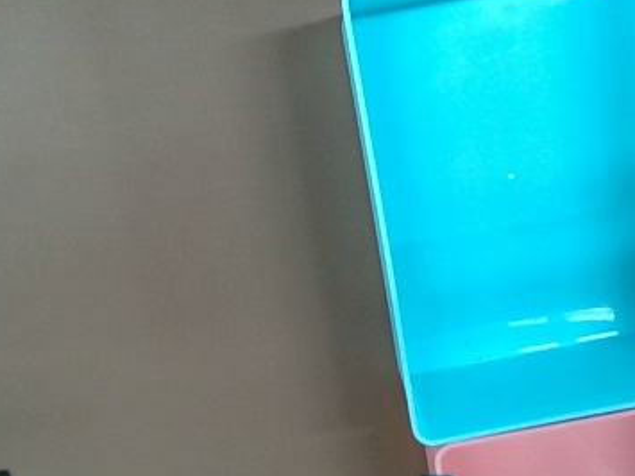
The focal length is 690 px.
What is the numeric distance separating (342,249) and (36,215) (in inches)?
9.75

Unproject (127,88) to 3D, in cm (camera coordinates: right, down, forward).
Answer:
(-14.7, -11.6, 52.8)

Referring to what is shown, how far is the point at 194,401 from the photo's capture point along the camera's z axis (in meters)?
0.580

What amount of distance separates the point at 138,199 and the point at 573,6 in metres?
0.368

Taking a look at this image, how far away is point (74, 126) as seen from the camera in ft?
1.740

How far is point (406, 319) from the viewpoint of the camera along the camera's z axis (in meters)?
0.579

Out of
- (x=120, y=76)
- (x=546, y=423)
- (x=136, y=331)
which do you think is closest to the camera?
(x=546, y=423)

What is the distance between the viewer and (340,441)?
0.596m

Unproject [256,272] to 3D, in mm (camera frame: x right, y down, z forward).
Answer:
(-50, 28, 563)

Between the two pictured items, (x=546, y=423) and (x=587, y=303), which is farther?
(x=587, y=303)

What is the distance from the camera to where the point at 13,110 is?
52.5 cm

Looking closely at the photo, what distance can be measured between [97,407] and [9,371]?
7.9cm

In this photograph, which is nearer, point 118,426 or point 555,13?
point 555,13

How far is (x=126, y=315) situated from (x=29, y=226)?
0.106 meters

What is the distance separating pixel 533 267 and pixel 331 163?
7.35 inches

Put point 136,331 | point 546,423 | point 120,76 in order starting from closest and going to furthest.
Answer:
1. point 546,423
2. point 120,76
3. point 136,331

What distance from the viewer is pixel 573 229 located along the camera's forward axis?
0.574 m

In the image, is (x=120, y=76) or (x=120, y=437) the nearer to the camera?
(x=120, y=76)

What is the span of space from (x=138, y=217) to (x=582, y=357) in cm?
37.4

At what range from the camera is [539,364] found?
0.571 meters

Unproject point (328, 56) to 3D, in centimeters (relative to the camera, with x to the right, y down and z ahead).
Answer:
(0.7, -14.0, 53.5)

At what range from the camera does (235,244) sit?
1.829ft

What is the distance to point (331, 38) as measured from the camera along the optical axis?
533mm
